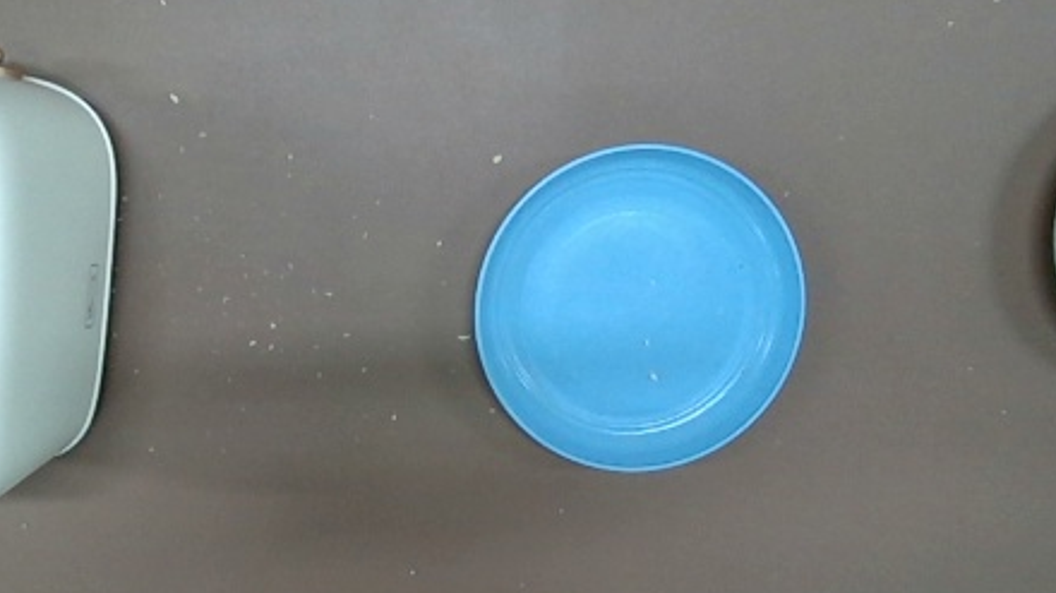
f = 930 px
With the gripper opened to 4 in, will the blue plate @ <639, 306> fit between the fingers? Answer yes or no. No.
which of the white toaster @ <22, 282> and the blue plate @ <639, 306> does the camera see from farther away The blue plate.
